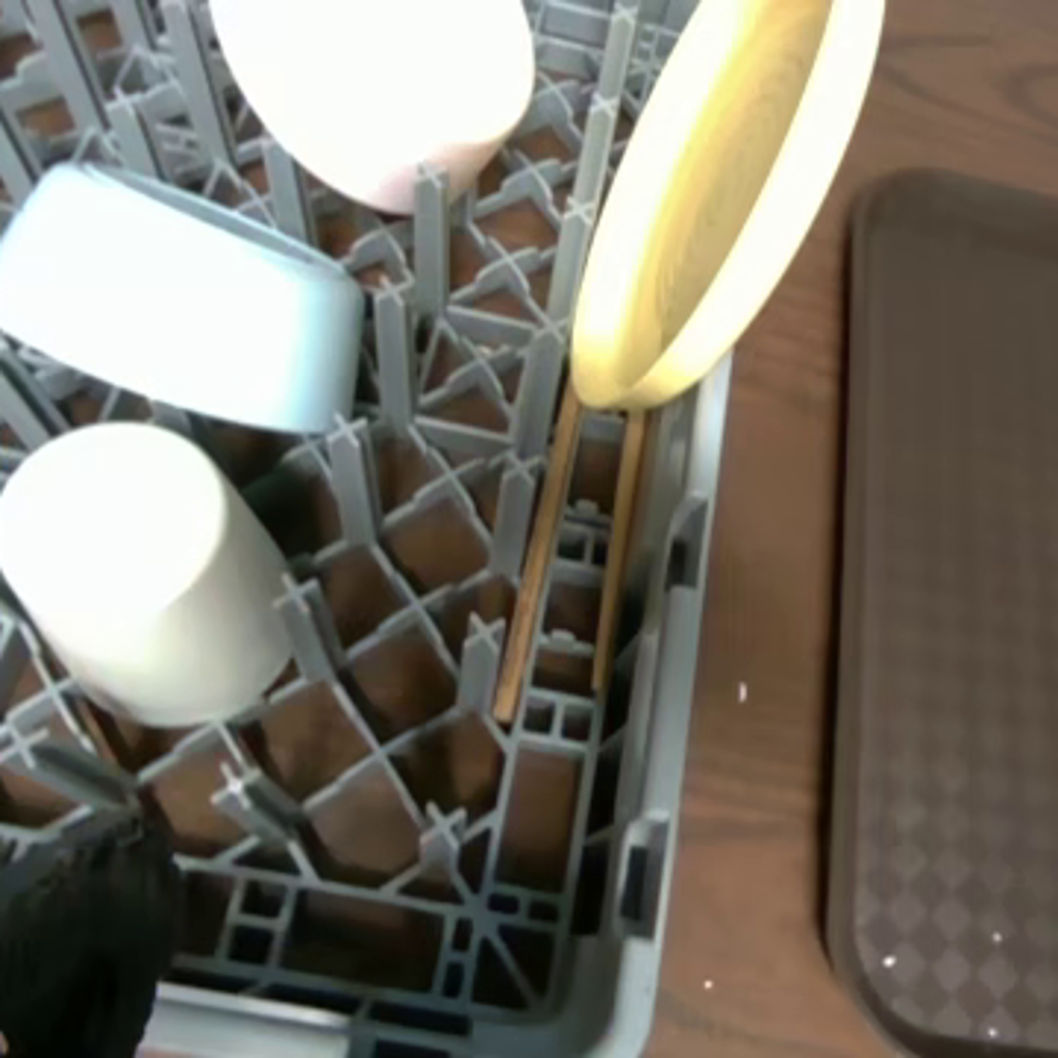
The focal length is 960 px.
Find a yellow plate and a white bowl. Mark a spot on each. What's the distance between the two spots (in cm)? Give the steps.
Yellow plate: at (747, 119), depth ≈ 34.6 cm
White bowl: at (383, 83), depth ≈ 31.1 cm
Gap across the image ≈ 12.4 cm
Depth gap = 34.6 - 31.1 = 3.5 cm
Distance = sqrt(gap across the image^2 + depth gap^2) = sqrt(12.4^2 + 3.5^2) = 12.9 cm
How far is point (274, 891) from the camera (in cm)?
30.9
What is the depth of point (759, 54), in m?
0.35
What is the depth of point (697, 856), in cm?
34.3
